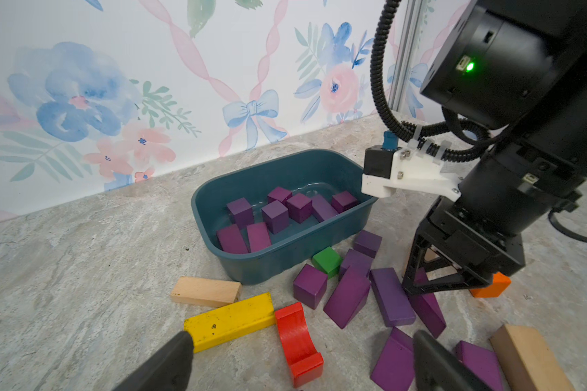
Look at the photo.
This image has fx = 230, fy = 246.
[request] Is it untrue that the yellow bar is not left of the purple brick at (394, 375)?
A) no B) yes
[reply] B
[request] If the purple brick at (394, 375) had been mistakenly moved to exactly where the red arch block at (305, 360) is, which way would it need to go back in the image, left or right?
A) right B) left
[reply] A
